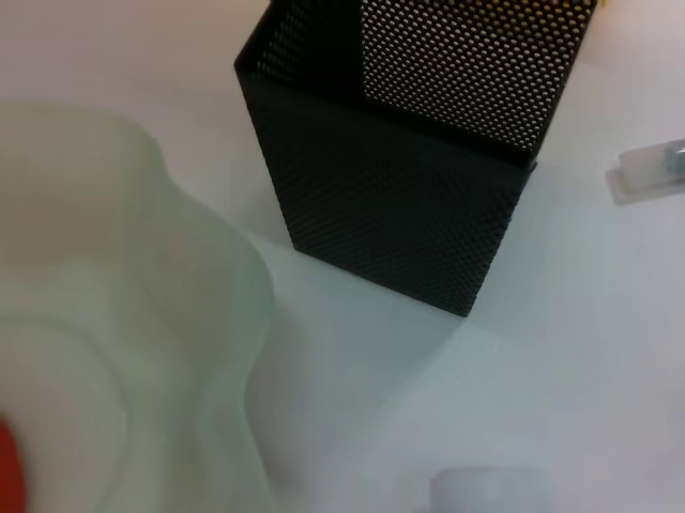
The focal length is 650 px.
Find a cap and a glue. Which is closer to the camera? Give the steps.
Cap: at (487, 493), depth ≈ 21.8 cm
Glue: at (653, 172), depth ≈ 25.6 cm
Comparison: 21.8 < 25.6
Closer to the camera: cap
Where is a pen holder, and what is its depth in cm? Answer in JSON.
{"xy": [407, 160], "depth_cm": 15.8}
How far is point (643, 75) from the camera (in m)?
0.272
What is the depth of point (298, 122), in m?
0.162
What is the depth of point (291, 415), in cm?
23.3
